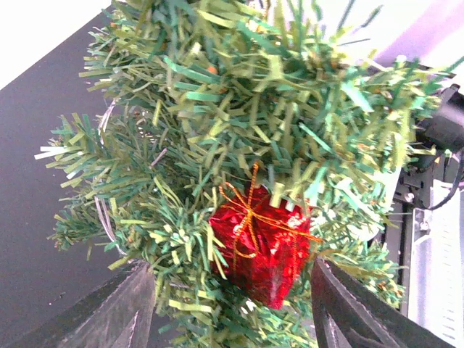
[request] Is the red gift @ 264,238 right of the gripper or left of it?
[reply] right
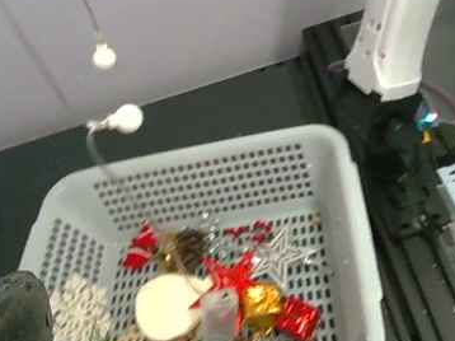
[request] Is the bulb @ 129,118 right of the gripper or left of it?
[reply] left
